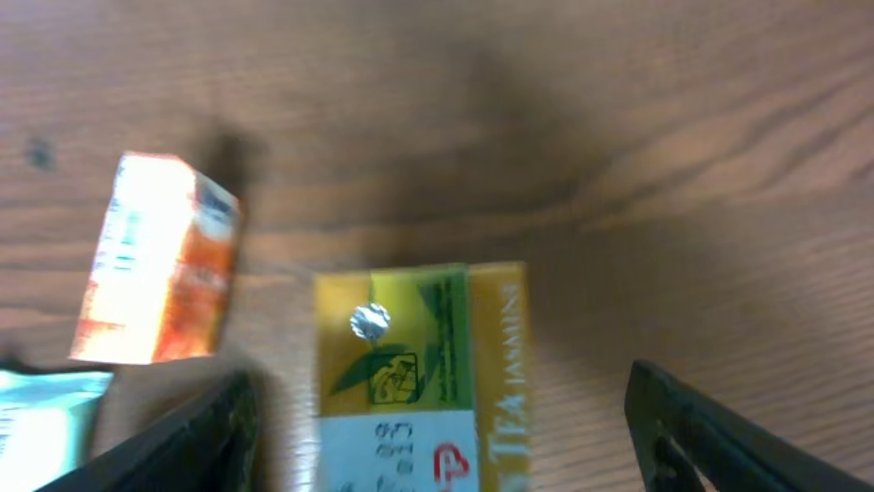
how far to the green packet at [47, 401] from the fingertips
Measure in centimetres.
Answer: My estimate: 17.9 centimetres.
